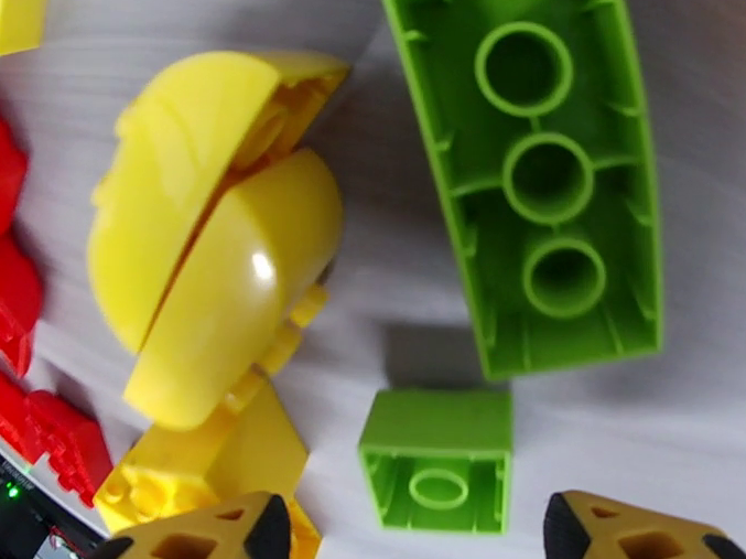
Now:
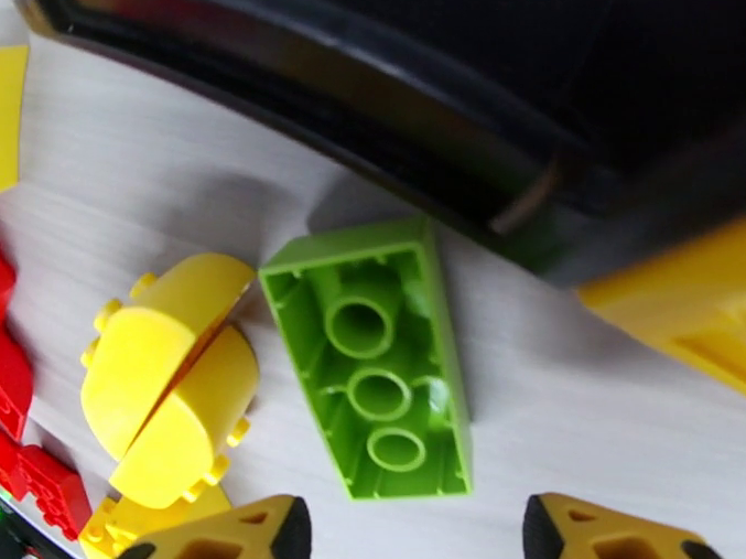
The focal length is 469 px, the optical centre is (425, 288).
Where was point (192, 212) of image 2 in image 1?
[267, 6]
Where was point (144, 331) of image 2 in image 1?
[196, 92]
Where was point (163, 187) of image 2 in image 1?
out of view
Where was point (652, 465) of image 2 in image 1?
out of view
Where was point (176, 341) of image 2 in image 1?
[246, 92]
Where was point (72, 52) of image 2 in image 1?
out of view
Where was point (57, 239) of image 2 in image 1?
[84, 94]
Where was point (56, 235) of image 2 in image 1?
[83, 89]
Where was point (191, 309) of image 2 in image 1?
[270, 63]
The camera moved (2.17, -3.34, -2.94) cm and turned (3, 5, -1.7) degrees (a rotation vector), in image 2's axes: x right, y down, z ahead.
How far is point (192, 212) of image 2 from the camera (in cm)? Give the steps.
In image 1: (267, 6)
Lens distortion: too large to triangulate
Depth ≈ 10.3 cm
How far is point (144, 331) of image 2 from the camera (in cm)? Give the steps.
In image 1: (196, 92)
Lens distortion: too large to triangulate
Depth ≈ 8.1 cm
